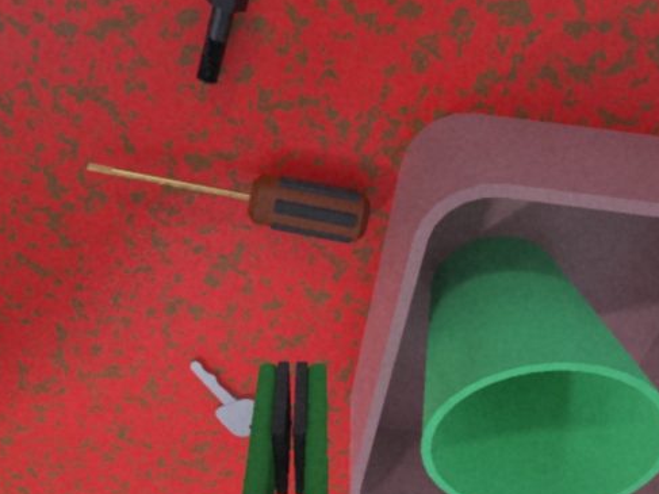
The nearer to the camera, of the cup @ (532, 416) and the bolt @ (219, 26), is the bolt.
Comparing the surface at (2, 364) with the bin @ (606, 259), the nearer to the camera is the bin @ (606, 259).
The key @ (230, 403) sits 31 cm from the camera.
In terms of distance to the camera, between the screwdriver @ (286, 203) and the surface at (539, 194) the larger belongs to the screwdriver @ (286, 203).
